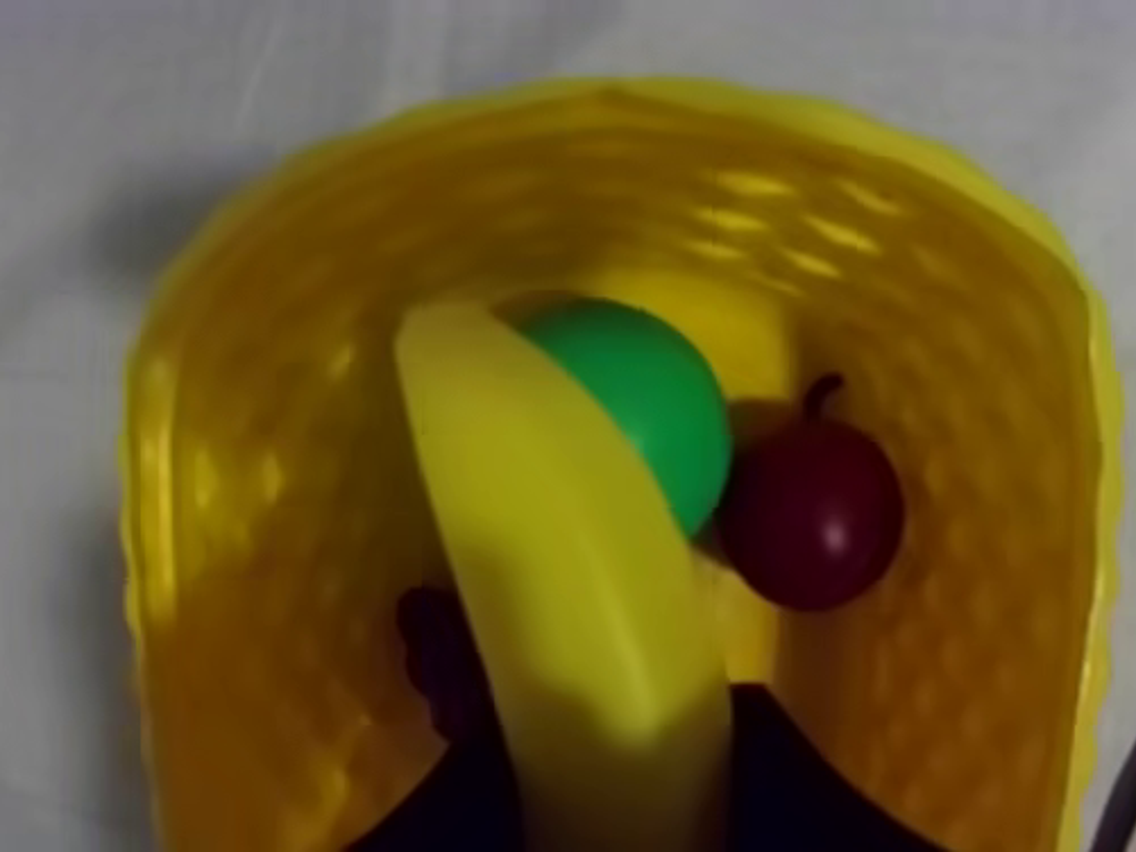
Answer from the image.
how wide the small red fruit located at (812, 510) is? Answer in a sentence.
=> The real-world width of the small red fruit located at (812, 510) is close to 1.9 in.
